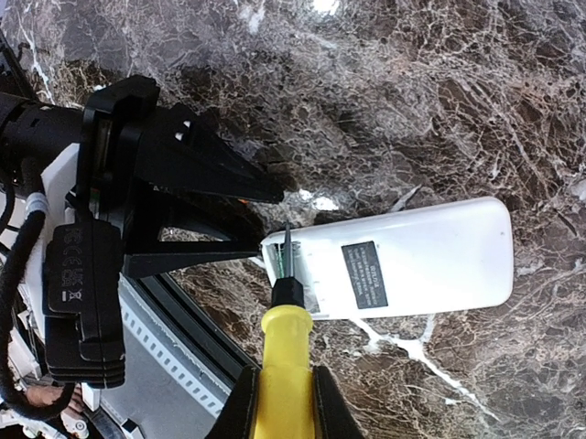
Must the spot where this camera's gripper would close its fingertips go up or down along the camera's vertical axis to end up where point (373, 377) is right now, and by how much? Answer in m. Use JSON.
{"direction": "down", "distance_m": 0.055}

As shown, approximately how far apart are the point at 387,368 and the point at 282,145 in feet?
0.507

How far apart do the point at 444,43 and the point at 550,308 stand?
0.151 metres

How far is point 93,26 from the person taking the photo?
0.203 m

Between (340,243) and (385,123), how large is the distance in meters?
0.063

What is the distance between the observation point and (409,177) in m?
0.144

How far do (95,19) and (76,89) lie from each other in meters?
0.069

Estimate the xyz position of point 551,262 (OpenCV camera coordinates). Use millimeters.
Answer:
(139, 22, 121)

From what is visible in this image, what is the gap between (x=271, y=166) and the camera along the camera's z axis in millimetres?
174

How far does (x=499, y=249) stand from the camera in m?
0.119

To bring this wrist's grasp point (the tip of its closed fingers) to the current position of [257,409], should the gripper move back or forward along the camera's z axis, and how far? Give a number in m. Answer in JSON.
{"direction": "back", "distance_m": 0.022}

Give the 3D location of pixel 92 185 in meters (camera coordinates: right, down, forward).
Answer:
(-0.086, -0.016, 0.122)

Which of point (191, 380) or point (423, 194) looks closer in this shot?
point (423, 194)

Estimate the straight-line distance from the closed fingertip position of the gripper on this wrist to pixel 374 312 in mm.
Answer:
77

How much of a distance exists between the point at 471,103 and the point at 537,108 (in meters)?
0.034

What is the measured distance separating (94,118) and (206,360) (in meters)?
0.229

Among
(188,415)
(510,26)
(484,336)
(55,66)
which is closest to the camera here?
(510,26)

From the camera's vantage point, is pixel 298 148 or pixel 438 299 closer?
pixel 438 299

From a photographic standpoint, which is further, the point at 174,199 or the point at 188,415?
the point at 188,415

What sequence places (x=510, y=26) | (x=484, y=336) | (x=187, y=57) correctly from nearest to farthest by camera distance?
(x=510, y=26), (x=484, y=336), (x=187, y=57)

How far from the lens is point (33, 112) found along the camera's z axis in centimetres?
11.9

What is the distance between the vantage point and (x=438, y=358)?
0.165 metres

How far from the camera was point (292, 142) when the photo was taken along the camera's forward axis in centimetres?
16.4

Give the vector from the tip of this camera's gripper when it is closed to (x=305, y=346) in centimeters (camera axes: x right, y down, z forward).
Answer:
(0.6, -1.0, 0.4)

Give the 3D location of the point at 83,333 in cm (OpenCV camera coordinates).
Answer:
(-5.3, 3.0, 6.7)

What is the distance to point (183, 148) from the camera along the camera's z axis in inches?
4.96

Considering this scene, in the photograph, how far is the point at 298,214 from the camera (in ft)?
0.579
